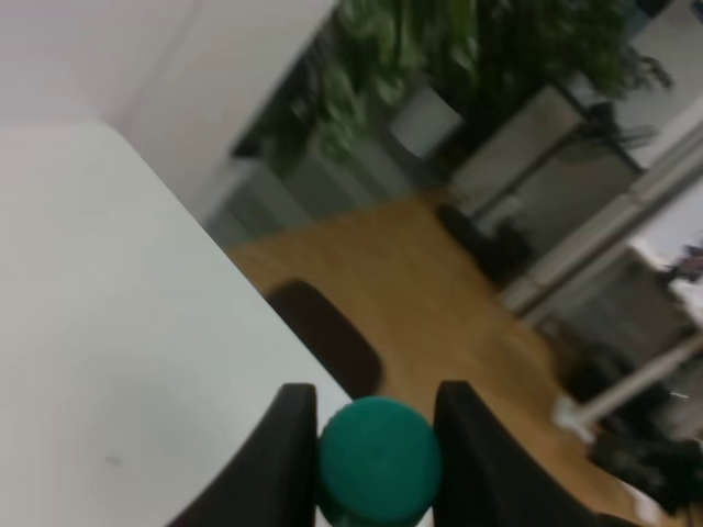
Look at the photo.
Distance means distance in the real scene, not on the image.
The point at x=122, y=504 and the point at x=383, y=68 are 1.9 m apart.
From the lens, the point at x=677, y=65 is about 3.0 m away.
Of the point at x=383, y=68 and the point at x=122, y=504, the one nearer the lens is the point at x=122, y=504.
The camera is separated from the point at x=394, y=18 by 2.0 m.
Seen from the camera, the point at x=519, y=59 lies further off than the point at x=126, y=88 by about 2.5 m.
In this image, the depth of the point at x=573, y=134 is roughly 3.4 m.
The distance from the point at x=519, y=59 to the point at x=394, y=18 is 1.5 m.
